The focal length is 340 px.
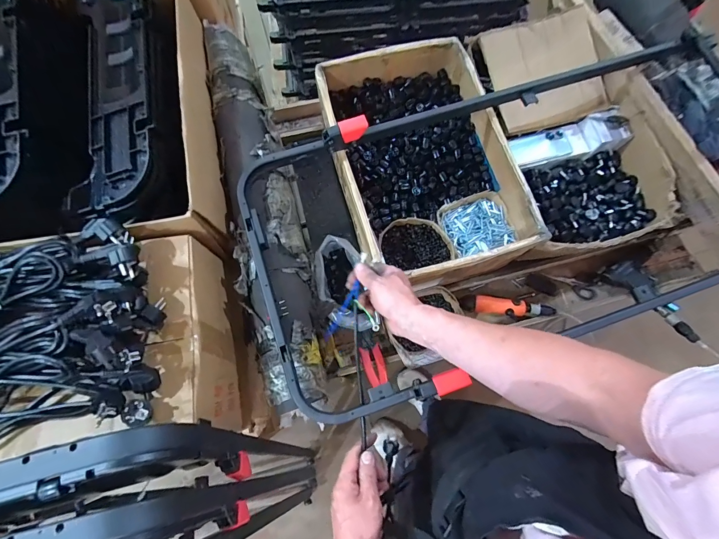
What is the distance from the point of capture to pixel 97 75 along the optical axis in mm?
634

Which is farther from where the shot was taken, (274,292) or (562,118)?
(562,118)

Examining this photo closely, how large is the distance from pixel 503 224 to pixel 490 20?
4.950 ft

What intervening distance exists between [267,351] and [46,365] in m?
0.291

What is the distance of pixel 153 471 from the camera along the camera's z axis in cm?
42.1

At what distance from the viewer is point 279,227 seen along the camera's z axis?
2.136ft

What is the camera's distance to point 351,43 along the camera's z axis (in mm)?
1628

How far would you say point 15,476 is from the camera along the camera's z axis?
0.374 m

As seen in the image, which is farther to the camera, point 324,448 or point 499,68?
point 324,448

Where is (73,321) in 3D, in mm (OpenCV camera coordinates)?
(-377, 69, 451)

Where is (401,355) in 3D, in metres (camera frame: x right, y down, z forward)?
(0.088, 0.181, 0.721)

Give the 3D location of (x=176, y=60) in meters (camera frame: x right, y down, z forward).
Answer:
(-0.341, -0.388, 0.636)

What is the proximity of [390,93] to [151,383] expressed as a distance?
792 mm

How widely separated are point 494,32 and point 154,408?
1.077 metres

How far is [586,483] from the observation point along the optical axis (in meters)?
0.316

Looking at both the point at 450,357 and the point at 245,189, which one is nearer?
the point at 450,357

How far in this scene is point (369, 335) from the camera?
0.786 m

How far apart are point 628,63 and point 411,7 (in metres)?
0.868

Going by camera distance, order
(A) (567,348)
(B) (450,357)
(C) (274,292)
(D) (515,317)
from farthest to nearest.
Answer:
(D) (515,317), (C) (274,292), (B) (450,357), (A) (567,348)

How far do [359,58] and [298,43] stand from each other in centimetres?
91.5

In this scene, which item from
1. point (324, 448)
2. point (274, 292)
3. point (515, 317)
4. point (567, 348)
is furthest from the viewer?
point (324, 448)

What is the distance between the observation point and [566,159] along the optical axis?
850 millimetres

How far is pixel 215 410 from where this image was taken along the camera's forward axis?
55.3cm
